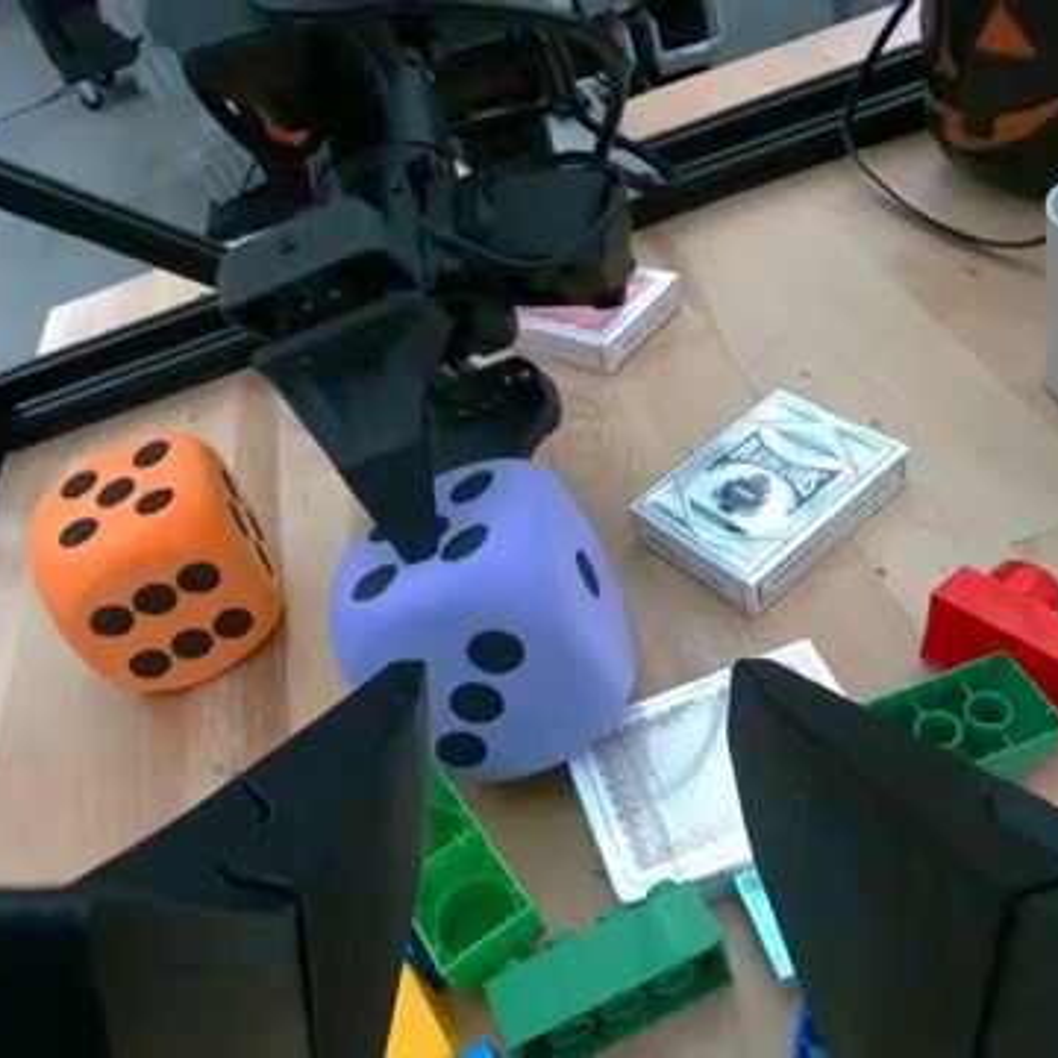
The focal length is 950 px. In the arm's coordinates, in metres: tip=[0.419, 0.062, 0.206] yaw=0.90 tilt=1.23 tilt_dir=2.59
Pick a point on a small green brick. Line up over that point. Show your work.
Small green brick: pixel (477, 921)
Spot straight below the gripper: below the picture
Error right in the picture ≈ -0.068 m
Error up in the picture ≈ 0.061 m
Picture right, in the arm's axes = (cos(yaw), sin(yaw)) = (cos(0.90), sin(0.90)) = (0.622, 0.783)
Picture up, in the arm's axes = (-sin(yaw), cos(yaw)) = (-0.783, 0.622)
Move = error right × picture right + error up × picture up = -0.068 × (0.622, 0.783) + 0.061 × (-0.783, 0.622) = (-0.090, -0.015) m
Target = tip + move = (0.419, 0.062) + (-0.090, -0.015) = (0.329, 0.047) m
Distance to move = √((-0.090)² + (-0.015)²) = 0.091 m
Lined up before the move (within 0.02 m)? 0.091 ≥ 0.02, so no
